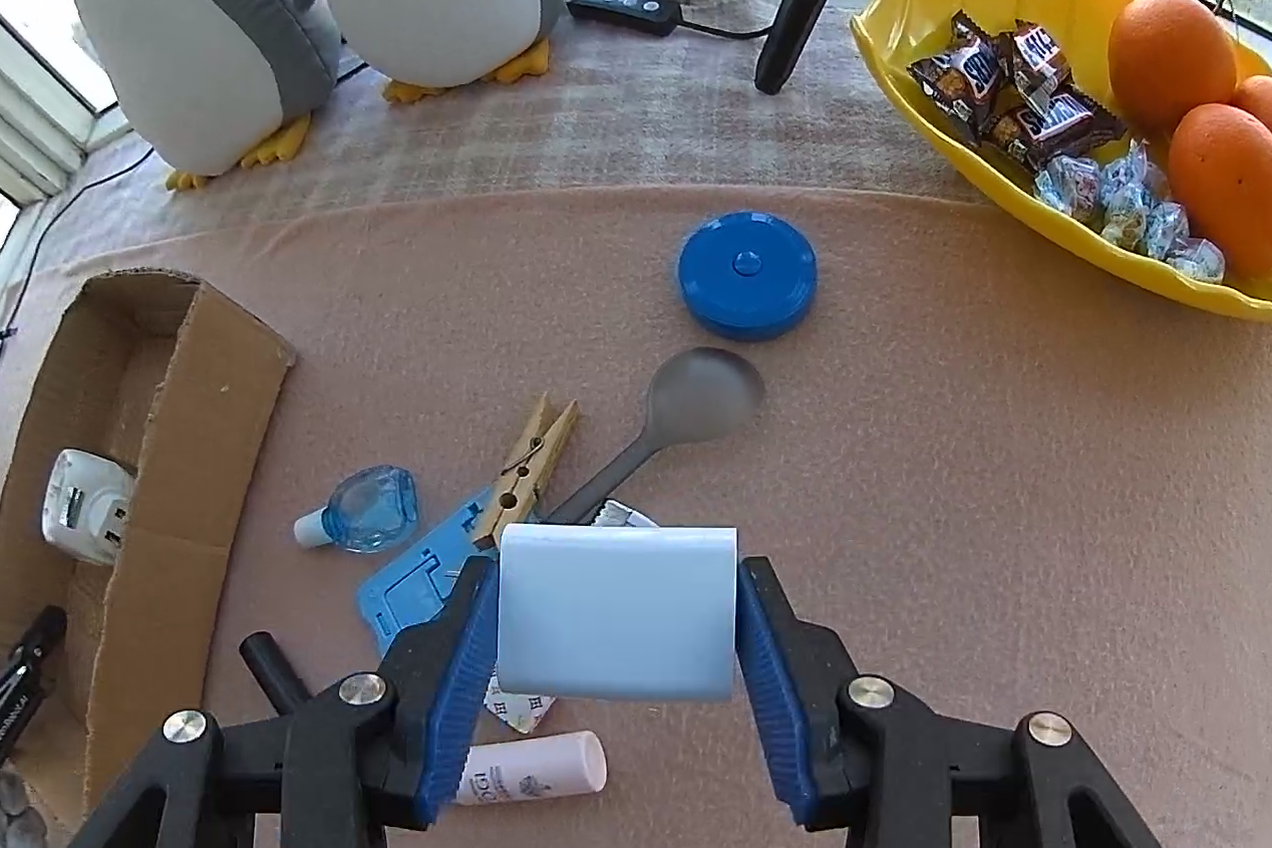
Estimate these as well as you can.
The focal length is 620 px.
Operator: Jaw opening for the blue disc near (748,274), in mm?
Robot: ~50 mm
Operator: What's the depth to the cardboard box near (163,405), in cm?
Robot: ~18.9 cm
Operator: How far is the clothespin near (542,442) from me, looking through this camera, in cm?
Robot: ~20.4 cm
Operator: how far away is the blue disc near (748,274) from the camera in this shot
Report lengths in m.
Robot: ~0.210 m
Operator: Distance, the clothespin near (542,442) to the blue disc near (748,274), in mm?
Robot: ~92 mm
